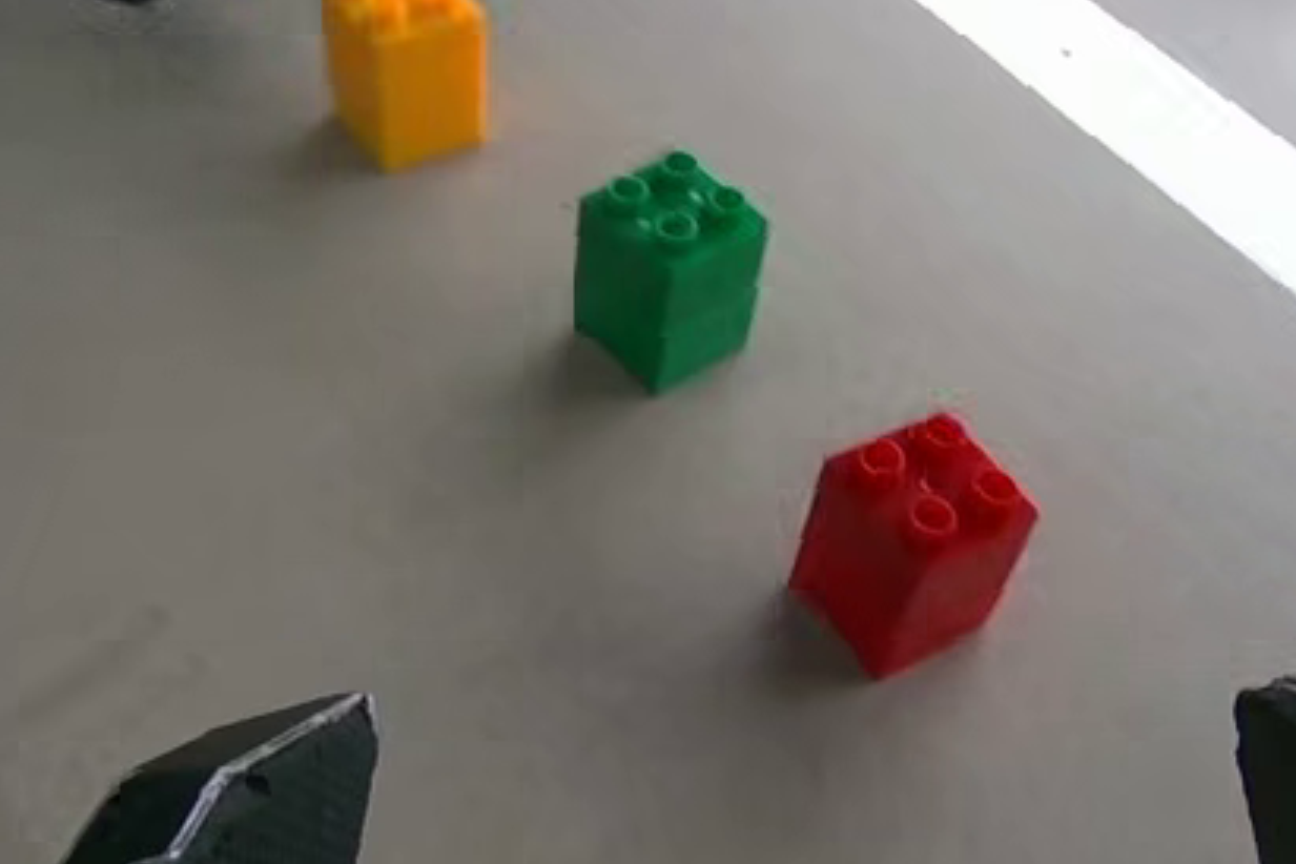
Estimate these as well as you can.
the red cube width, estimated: 4.7 cm.
